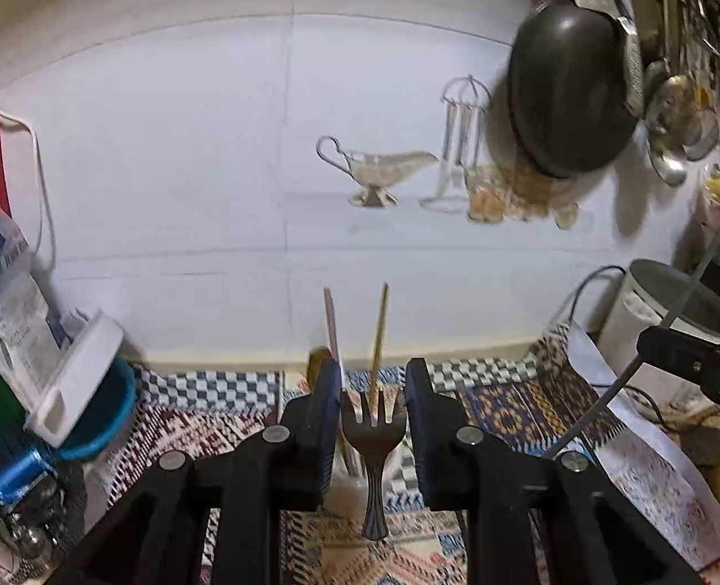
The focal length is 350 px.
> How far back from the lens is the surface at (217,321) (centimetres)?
43.1 centimetres
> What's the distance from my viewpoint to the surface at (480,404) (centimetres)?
45.8 centimetres
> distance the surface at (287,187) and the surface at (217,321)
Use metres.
0.202 metres
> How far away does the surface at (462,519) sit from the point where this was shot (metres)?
0.306 metres
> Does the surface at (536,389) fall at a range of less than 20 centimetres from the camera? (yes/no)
No
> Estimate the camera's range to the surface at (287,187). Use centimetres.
35.7 centimetres
